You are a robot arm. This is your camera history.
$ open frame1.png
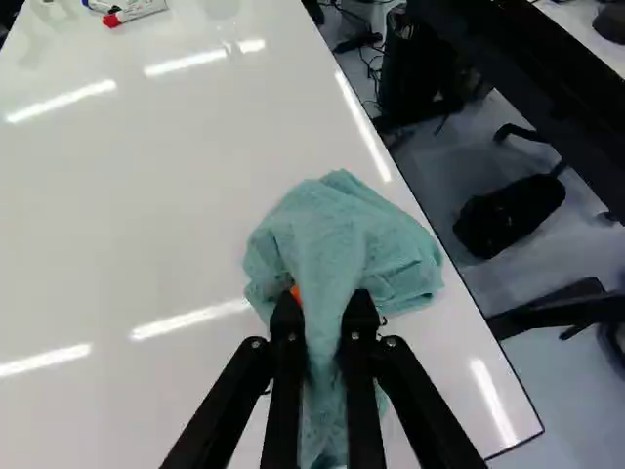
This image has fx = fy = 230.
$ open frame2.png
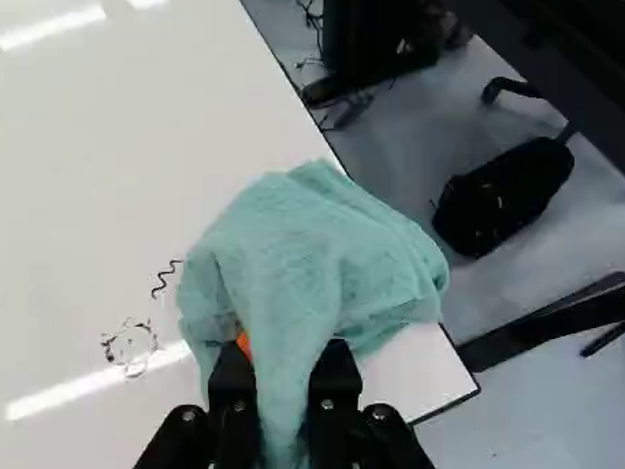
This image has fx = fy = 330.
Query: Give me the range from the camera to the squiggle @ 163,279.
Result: 0.225 m.
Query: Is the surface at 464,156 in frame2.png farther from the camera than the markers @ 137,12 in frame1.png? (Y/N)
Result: Y.
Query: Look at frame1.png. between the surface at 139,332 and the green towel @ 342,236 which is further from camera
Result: The surface at 139,332.
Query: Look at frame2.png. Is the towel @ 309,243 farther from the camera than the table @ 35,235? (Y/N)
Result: N.
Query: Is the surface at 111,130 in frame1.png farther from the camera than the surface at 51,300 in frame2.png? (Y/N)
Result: Y.
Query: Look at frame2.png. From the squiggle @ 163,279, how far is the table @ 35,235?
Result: 0.112 m.
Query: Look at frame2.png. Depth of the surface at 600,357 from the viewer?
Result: 0.974 m.
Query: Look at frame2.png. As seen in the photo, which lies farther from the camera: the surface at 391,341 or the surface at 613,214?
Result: The surface at 613,214.
